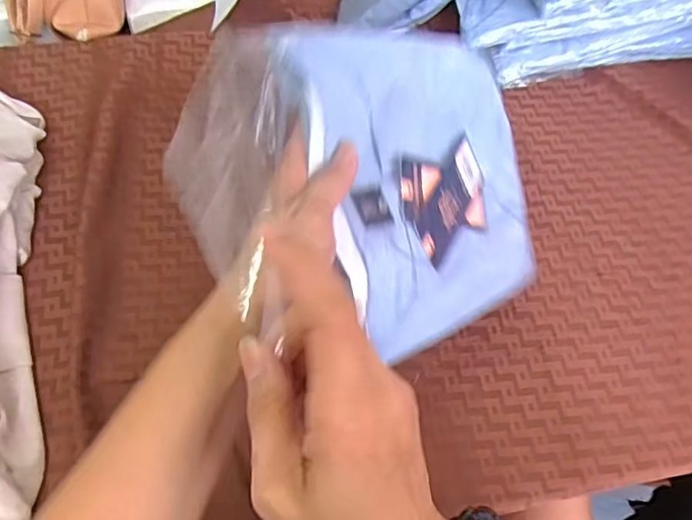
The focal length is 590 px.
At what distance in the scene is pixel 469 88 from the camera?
47.5cm

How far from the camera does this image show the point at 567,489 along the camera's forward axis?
0.445 meters

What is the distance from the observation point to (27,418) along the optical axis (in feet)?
1.437

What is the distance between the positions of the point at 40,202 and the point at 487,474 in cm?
44.9

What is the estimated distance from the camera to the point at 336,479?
0.216m

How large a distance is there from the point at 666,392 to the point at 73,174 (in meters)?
0.566

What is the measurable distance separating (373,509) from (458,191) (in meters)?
0.272

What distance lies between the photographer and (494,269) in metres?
0.461

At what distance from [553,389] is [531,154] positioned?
0.252m

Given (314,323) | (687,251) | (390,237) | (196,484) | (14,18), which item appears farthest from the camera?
(14,18)

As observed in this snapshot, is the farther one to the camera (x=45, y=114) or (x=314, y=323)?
(x=45, y=114)

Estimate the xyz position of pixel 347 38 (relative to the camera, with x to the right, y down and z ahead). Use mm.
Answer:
(1, -131, 349)

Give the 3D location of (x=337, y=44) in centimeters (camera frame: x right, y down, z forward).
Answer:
(-0.5, -12.5, 34.2)

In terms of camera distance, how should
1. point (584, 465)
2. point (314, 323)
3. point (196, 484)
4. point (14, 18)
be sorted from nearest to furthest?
point (314, 323)
point (196, 484)
point (584, 465)
point (14, 18)

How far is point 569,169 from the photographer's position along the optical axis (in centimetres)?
61.1

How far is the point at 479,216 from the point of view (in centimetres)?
46.6

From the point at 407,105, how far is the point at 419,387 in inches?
8.72

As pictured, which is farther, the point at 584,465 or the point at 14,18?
the point at 14,18

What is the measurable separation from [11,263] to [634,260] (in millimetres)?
554

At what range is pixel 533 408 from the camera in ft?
1.568

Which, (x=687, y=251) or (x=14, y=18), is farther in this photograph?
(x=14, y=18)

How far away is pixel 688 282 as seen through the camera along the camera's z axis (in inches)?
21.59

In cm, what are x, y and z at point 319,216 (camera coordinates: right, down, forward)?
(-1.4, -2.3, 31.8)
